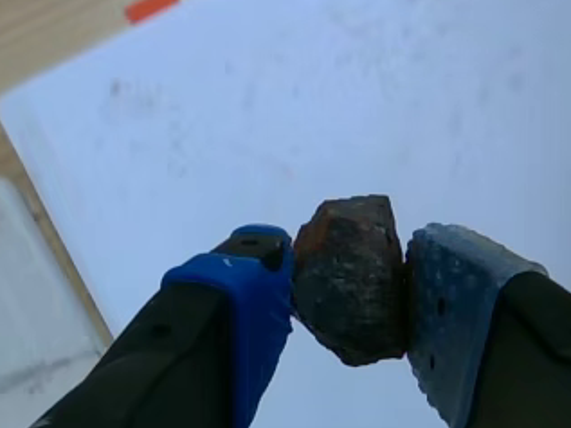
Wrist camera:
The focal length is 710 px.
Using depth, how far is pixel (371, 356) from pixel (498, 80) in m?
Approx. 0.16m
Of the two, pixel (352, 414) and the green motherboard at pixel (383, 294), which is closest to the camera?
Green motherboard not visible
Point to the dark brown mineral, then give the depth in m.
(352, 281), 0.13m
